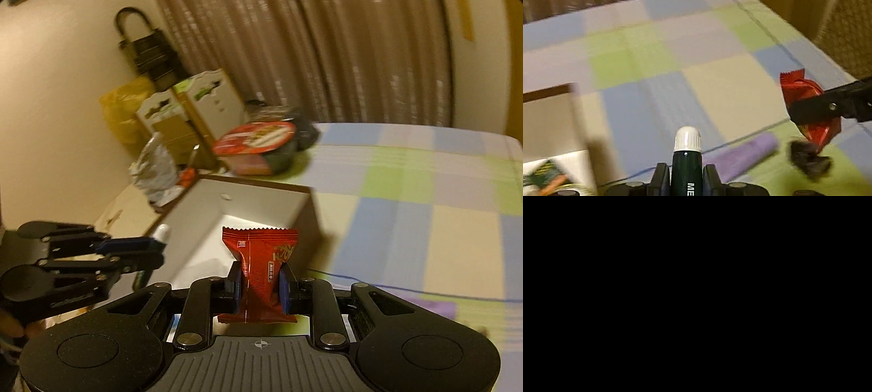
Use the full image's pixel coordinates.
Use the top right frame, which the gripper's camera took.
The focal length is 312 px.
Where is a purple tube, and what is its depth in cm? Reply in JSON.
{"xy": [743, 159], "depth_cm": 38.1}
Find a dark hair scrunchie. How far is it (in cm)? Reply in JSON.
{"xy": [808, 162], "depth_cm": 37.2}
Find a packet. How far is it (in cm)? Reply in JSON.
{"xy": [794, 87], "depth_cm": 21.3}
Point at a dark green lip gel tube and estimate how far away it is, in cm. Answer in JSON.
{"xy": [686, 187], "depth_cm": 13.4}
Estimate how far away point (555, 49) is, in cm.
56.2
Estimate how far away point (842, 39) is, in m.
0.977
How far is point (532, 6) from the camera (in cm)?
141.1
